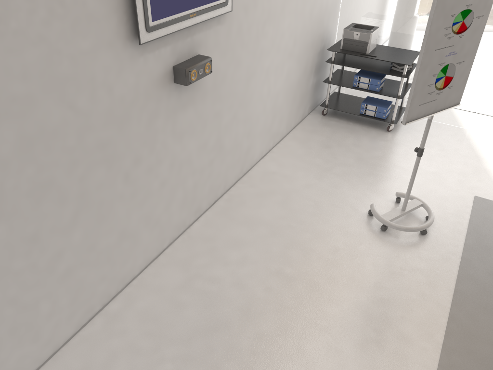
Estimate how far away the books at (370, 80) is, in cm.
517.6
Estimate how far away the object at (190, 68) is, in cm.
295.3
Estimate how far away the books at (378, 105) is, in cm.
528.9
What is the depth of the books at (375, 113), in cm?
532.9
